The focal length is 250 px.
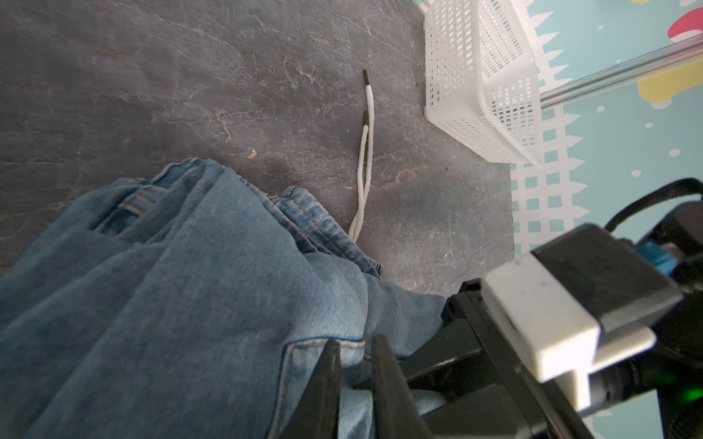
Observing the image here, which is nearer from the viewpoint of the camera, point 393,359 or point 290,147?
point 393,359

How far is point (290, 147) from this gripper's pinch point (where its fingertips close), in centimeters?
14.6

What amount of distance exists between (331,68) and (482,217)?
381 millimetres

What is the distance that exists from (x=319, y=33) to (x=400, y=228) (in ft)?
0.66

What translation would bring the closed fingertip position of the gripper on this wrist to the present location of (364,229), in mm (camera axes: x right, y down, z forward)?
(10, -36, 145)

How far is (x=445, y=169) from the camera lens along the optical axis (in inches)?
14.63

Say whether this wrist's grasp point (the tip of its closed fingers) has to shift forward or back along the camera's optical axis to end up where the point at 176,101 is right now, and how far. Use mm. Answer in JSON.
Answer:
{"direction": "forward", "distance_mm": 42}

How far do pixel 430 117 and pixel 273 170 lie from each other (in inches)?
9.95

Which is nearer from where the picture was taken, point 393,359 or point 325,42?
point 393,359

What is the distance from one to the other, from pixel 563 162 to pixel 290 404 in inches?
32.01

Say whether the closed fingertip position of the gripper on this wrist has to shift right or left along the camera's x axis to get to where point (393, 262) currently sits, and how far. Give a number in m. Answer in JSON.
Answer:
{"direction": "right", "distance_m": 0.043}

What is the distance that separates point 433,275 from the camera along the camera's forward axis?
32.4cm

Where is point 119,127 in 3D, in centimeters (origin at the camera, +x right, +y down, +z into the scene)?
(-11.4, -3.9, 12.0)

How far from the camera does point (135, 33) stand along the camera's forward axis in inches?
5.03

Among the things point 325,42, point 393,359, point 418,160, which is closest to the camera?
point 393,359

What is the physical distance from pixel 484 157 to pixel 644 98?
428 millimetres

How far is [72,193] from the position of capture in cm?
10.6

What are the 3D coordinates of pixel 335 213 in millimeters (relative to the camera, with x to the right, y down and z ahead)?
(-16, -1, 217)

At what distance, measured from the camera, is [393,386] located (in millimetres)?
68

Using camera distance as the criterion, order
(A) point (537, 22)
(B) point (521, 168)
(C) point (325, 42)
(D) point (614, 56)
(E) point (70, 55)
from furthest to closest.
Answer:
(B) point (521, 168) → (D) point (614, 56) → (A) point (537, 22) → (C) point (325, 42) → (E) point (70, 55)

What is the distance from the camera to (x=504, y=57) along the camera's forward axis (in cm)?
47.3

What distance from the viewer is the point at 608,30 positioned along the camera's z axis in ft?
1.47

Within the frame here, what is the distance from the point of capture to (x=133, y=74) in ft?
0.41

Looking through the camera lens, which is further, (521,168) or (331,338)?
(521,168)

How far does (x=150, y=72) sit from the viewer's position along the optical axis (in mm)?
131

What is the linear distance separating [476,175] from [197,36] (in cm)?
45.3

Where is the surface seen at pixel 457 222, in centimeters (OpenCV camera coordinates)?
(16.3, 1.3, 38.9)
